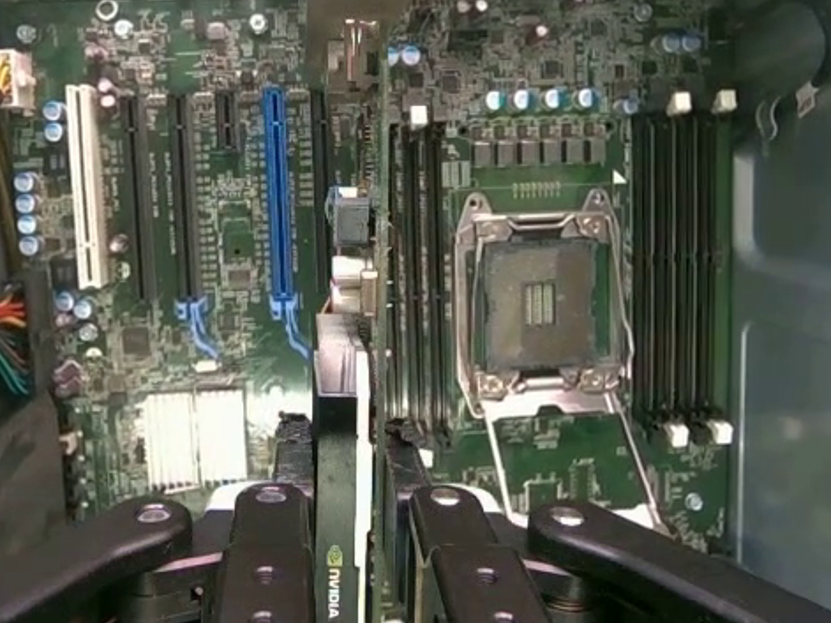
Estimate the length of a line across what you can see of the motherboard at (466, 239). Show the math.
Real size ≈ 31.6 cm
Endpoints: (22, 239), (727, 239)
Apparent size = 727 − 22 = 705 px
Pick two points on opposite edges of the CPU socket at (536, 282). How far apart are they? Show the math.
Real size ≈ 7.9 cm
Endpoints: (532, 214), (544, 388)
Apparent size = √((544 − 532)² + (388 − 214)²) = 174 px
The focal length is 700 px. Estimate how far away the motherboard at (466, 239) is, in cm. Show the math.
Distance from the camera = focal length × real size ÷ apparent size = 700 × 31.6 ÷ 705 = 31.4 cm
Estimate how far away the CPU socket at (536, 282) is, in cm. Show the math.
Distance from the camera = focal length × real size ÷ apparent size = 700 × 7.9 ÷ 174 = 31.8 cm
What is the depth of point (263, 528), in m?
0.10
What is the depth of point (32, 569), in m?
0.08
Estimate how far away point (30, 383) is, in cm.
28.7
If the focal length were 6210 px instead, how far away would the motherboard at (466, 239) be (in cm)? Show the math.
Distance from the camera = focal length × real size ÷ apparent size = 6210 × 31.6 ÷ 705 = 278.3 cm
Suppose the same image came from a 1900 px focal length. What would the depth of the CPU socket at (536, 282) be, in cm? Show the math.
Distance from the camera = focal length × real size ÷ apparent size = 1900 × 7.9 ÷ 174 = 86.3 cm
